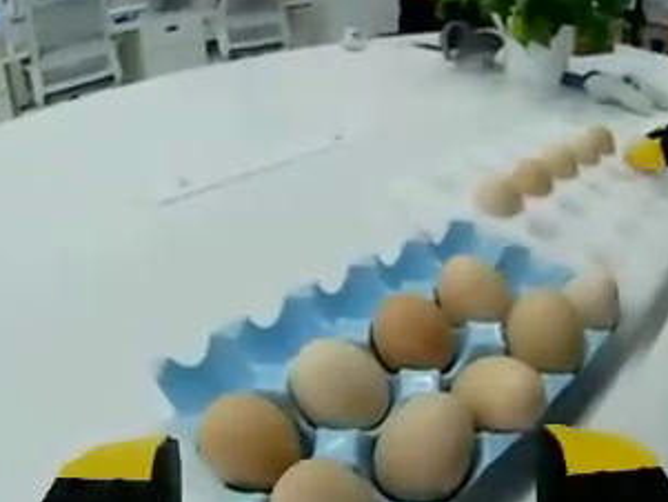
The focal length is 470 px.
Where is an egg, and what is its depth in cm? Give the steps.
Location: (338, 383)
Opposite edges: (286, 380), (395, 389)
Size in the image = √((395 - 286)² + (389 - 380)²) = 109 px
Physical size ≈ 4.9 cm
Distance = focal length × physical size / size in the image = 470 × 4.9 / 109 = 21.1 cm
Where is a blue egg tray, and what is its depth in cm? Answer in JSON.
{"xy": [291, 336], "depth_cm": 25.6}
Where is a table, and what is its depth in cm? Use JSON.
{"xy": [3, 278], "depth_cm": 33.0}
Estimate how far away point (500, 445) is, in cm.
17.3
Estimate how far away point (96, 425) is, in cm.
21.8
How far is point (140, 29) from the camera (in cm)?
226.1
